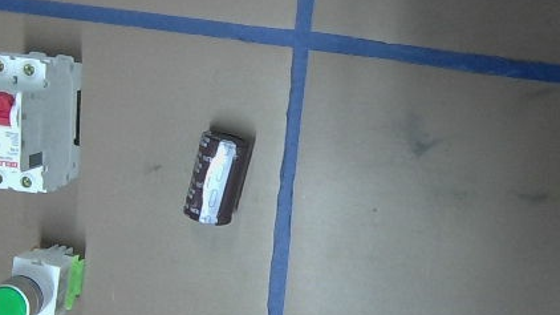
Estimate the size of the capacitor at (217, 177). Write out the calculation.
True size ≈ 5.4 cm
Edges: (206, 223), (228, 134)
Size in pixels = √((228 - 206)² + (223 - 134)²) = 92 px
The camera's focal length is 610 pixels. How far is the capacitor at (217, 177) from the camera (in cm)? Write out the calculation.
Depth = focal length × true size / size in pixels = 610 × 5.4 / 92 = 35.8 cm
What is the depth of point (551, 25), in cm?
35.8
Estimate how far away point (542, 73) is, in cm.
36.3
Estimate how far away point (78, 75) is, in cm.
38.1
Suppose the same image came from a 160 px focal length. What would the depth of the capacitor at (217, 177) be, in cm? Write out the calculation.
Depth = focal length × true size / size in pixels = 160 × 5.4 / 92 = 9.4 cm
